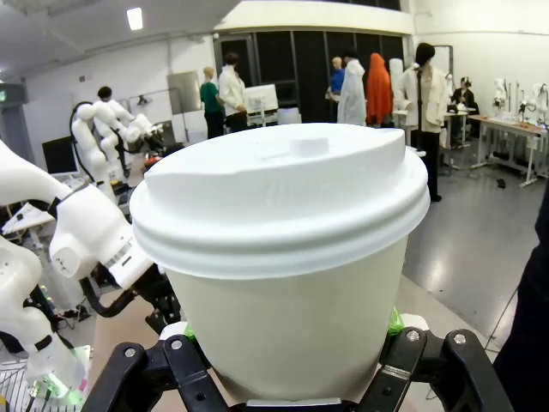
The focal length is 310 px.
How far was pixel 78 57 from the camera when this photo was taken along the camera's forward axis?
4.724 meters

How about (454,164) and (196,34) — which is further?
(196,34)

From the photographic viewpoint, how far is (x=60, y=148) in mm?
2429

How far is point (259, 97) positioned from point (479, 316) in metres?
4.358

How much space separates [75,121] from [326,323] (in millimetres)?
2196

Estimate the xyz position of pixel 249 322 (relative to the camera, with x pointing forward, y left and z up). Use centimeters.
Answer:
(7.5, 0.6, -2.8)

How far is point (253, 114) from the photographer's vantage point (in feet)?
16.626

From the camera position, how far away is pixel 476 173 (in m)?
4.040

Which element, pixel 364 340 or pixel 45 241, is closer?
pixel 364 340

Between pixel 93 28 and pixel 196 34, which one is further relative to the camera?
pixel 196 34

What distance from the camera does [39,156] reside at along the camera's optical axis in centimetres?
467.3

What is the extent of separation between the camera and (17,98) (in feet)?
13.767

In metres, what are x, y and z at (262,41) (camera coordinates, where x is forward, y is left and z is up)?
(5.799, 0.239, 3.522)

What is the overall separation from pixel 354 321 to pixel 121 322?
0.832 metres

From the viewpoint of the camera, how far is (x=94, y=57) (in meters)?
4.859

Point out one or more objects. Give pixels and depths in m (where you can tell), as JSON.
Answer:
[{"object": "cup", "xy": [292, 318], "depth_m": 0.074}, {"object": "white lid", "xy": [283, 184]}]

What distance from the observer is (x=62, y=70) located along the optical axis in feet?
15.348

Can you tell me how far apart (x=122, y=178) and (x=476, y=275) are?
3.104 metres
